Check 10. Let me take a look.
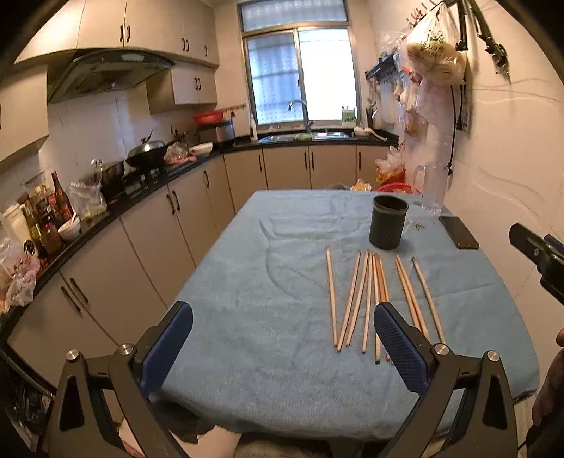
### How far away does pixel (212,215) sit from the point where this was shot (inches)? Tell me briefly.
63 inches.

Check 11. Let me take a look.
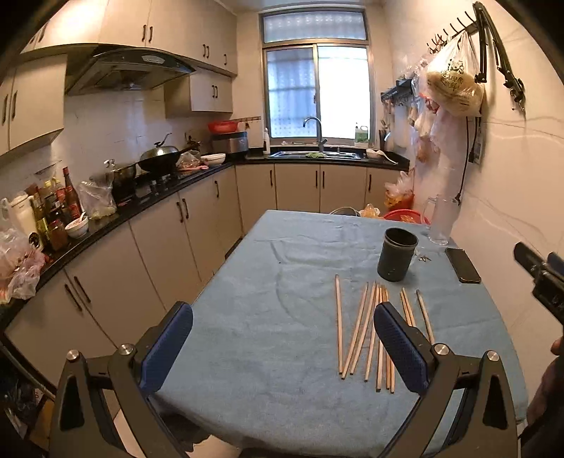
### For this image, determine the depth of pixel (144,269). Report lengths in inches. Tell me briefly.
Around 36 inches.

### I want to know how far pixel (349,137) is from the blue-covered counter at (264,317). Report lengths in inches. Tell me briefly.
approx 84 inches

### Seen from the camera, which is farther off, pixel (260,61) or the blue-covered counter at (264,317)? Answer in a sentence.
Pixel (260,61) sits farther back.

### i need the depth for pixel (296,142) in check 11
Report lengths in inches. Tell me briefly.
Roughly 83 inches from the viewpoint.

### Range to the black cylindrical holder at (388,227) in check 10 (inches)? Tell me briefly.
16 inches from the camera.

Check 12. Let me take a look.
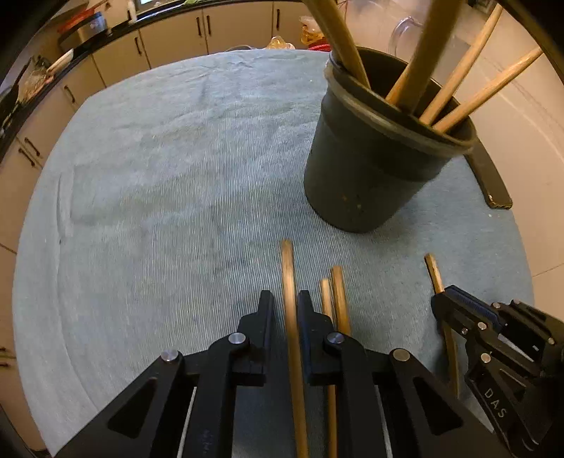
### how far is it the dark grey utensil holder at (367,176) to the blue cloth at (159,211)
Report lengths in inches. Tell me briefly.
About 5 inches apart.

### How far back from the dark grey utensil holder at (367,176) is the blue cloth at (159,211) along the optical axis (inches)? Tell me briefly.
Something like 2 inches.

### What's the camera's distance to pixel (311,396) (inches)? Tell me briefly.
Looks like 4 inches.

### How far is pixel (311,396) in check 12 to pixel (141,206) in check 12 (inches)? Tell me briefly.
Straight line: 7 inches.

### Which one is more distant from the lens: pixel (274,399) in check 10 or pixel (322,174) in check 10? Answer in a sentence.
Pixel (322,174) in check 10 sits farther back.

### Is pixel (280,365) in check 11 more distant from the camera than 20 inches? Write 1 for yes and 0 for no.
0

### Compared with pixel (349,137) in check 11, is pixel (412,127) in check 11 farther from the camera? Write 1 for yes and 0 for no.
0

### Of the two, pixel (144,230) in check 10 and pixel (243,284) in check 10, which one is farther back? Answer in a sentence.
That's pixel (144,230) in check 10.

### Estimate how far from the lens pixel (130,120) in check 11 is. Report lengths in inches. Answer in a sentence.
That's 43 inches.

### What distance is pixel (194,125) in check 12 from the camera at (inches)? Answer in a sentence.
The camera is 7 inches from pixel (194,125) in check 12.

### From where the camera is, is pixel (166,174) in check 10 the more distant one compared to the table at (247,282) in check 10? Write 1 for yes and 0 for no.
1

